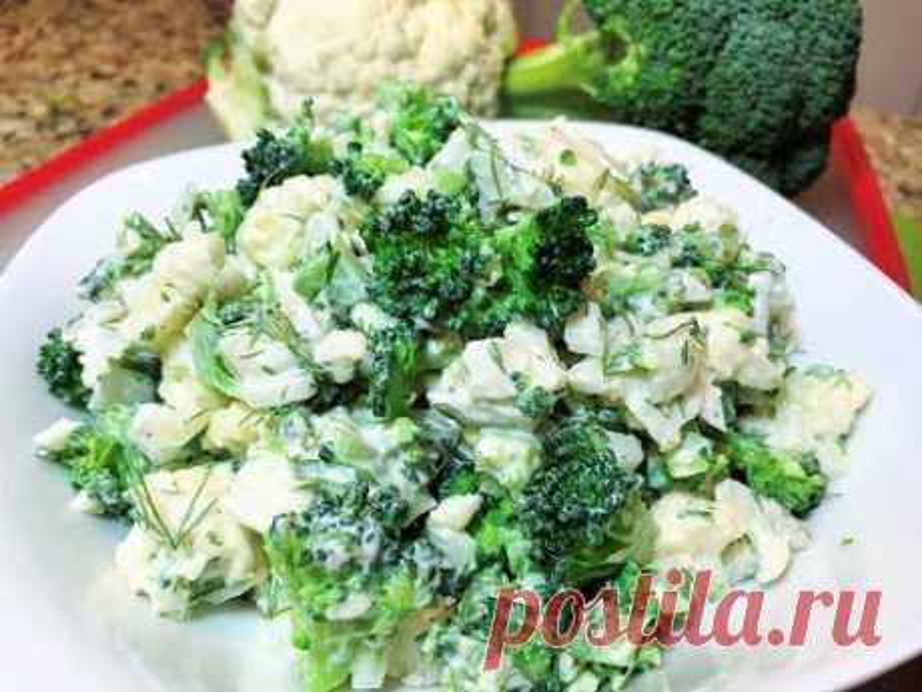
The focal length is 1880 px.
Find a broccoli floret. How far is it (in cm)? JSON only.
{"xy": [480, 263], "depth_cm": 48.0}
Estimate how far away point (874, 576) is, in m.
0.465
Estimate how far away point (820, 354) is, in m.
0.546
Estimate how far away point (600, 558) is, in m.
0.461
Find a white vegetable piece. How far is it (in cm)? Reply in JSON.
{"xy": [189, 544], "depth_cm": 46.5}
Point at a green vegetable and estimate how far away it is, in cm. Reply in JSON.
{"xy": [584, 506], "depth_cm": 44.9}
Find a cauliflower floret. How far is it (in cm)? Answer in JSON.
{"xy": [724, 530], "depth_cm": 48.0}
